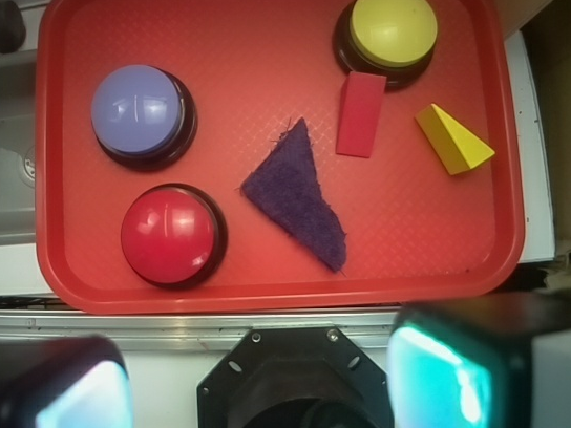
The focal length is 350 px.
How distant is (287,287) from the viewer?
286 mm

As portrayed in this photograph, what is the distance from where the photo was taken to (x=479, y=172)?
308 mm

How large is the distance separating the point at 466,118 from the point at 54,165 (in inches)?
14.27

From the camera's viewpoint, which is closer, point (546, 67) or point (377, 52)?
point (377, 52)

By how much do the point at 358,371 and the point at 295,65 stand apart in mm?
259

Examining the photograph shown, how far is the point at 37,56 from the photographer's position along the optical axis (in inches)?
11.20

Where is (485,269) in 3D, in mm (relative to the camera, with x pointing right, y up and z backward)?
(172, -47, -297)

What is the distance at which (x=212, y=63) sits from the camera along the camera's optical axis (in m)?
0.300

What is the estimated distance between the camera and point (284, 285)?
0.289m

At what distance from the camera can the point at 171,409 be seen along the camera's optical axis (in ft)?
0.897

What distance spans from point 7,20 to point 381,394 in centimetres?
46.0

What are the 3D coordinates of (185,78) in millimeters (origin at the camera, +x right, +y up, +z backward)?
(-86, 118, -298)

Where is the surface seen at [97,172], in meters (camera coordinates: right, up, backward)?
(-0.164, 0.037, -0.290)

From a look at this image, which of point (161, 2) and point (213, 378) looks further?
point (161, 2)

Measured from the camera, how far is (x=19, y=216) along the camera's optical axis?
28.5 cm

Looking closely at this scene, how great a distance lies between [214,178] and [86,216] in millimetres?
117

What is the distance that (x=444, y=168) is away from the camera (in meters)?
0.307

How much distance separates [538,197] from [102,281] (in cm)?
39.9

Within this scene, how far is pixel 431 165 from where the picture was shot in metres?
0.306

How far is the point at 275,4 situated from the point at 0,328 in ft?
1.238

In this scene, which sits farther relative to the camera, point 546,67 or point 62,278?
point 546,67
